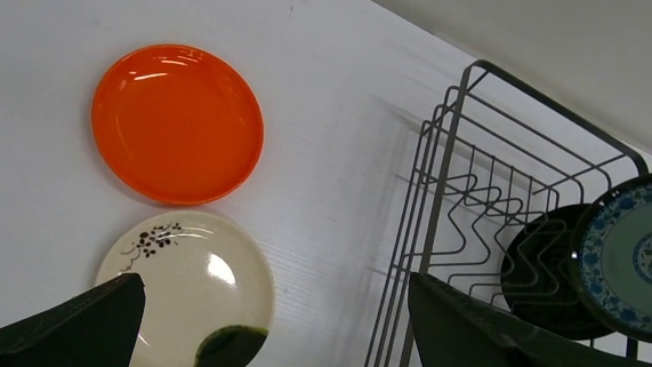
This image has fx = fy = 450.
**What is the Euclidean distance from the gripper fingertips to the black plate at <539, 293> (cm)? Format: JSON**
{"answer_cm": 42.8}

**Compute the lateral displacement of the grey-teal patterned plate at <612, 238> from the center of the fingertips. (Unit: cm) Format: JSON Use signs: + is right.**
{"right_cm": 31.5}

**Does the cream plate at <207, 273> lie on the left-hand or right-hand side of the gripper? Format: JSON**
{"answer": "left"}

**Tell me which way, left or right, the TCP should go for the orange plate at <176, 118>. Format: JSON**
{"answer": "left"}

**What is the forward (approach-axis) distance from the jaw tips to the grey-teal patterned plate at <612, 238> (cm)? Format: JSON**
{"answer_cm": 18.0}

